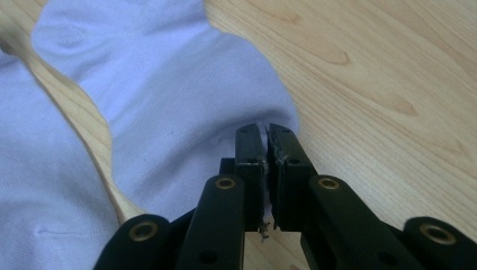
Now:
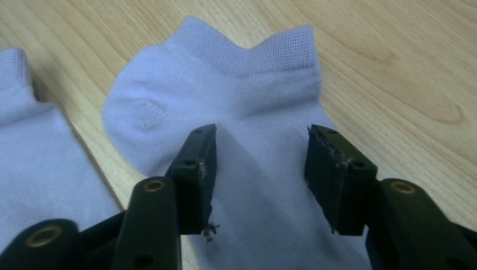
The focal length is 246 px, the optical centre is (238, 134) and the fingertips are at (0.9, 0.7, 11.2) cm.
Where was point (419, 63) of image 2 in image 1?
[317, 22]
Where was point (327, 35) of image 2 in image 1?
[248, 3]
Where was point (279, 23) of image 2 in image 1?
out of view
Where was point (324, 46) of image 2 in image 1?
[245, 11]
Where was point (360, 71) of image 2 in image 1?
[272, 28]
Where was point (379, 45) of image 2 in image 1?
[288, 10]
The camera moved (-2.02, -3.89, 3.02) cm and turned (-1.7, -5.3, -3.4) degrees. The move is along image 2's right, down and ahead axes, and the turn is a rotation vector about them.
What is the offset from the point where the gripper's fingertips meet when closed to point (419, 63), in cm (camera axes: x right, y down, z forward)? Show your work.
Match in image 1: (317, 22)
Lens distortion: small
Corrected for the turn = (317, 22) rotated by (1.7, 5.3, 3.4) degrees = (351, 15)
Parallax in x = 351 - 419 = -68 px
Pixels from centre = 351 - 238 = 113 px
Depth = (focal length * move right - pixels from centre * move ahead) / parallax = (246 * (-2.02) - 113 * 3.02) / (-68) = (-496.92 - 341.26) / (-68) = -838.18 / (-68) = 12.3 cm
Right of the camera ~ 9.2 cm
Down from the camera ~ -3.6 cm
Offset = (right, down, depth) - fingertips = (9.2, -3.6, 12.3) - (0.9, 0.7, 11.2) = (8.3, -4.3, 1.1) cm
If I closed now, would that point be between the fingertips? no
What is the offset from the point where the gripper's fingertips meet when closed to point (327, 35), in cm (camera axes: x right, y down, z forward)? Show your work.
Match in image 1: (248, 3)
Lens distortion: small
Corrected for the turn = (248, 3) rotated by (1.7, 5.3, 3.4) degrees = (280, -6)
Parallax in x = 280 - 327 = -47 px
Pixels from centre = 280 - 238 = 42 px
Depth = (focal length * move right - pixels from centre * move ahead) / parallax = (246 * (-2.02) - 42 * 3.02) / (-47) = (-496.92 - 126.84) / (-47) = -623.76 / (-47) = 13.3 cm
Right of the camera = (x - centre x) * depth / focal length = (327 - 238) * 13.3 / 246 = 4.8 cm
Down from the camera = (y - centre y) * depth / focal length = (35 - 134) * 13.3 / 246 = -5.4 cm
Offset = (right, down, depth) - fingertips = (4.8, -5.4, 13.3) - (0.9, 0.7, 11.2) = (3.9, -6.1, 2.1) cm
If I closed now, would that point be between the fingertips? no
